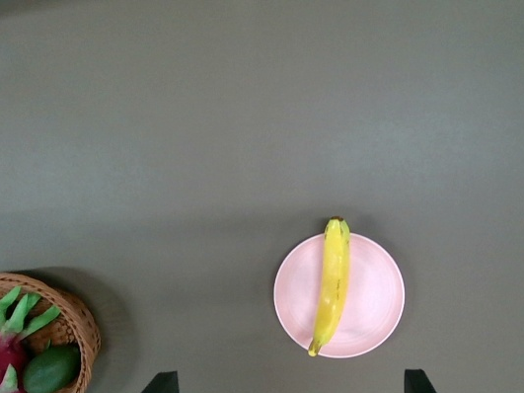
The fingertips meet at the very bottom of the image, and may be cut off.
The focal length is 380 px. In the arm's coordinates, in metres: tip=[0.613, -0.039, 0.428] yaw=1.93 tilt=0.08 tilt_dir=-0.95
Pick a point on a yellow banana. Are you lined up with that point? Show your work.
Yellow banana: at (336, 271)
Spot straight below the gripper: (328, 245)
Error right in the picture: about 0.010 m
Error up in the picture: about -0.037 m
Picture right, in the arm's axes = (cos(yaw), sin(yaw)) = (cos(1.93), sin(1.93)) = (-0.352, 0.936)
Picture up, in the arm's axes = (-sin(yaw), cos(yaw)) = (-0.936, -0.352)
Move = error right * picture right + error up * picture up = 0.010 * (-0.352, 0.936) + (-0.037) * (-0.936, -0.352) = (0.031, 0.022) m
Target = tip + move = (0.613, -0.039) + (0.031, 0.022) = (0.644, -0.017) m
Length of the move = sqrt(0.031^2 + 0.022^2) = 0.038 m
Lined up (within 0.02 m)? 0.038 >= 0.02, so no
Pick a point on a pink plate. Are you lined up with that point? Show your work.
Pink plate: at (375, 301)
Spot straight below the gripper: (328, 245)
Error right in the picture: about 0.069 m
Error up in the picture: about -0.098 m
Picture right, in the arm's axes = (cos(yaw), sin(yaw)) = (cos(1.93), sin(1.93)) = (-0.352, 0.936)
Picture up, in the arm's axes = (-sin(yaw), cos(yaw)) = (-0.936, -0.352)
Move = error right * picture right + error up * picture up = 0.069 * (-0.352, 0.936) + (-0.098) * (-0.936, -0.352) = (0.067, 0.099) m
Target = tip + move = (0.613, -0.039) + (0.067, 0.099) = (0.680, 0.060) m
Length of the move = sqrt(0.067^2 + 0.099^2) = 0.120 m
Lined up (within 0.02 m)? 0.120 >= 0.02, so no
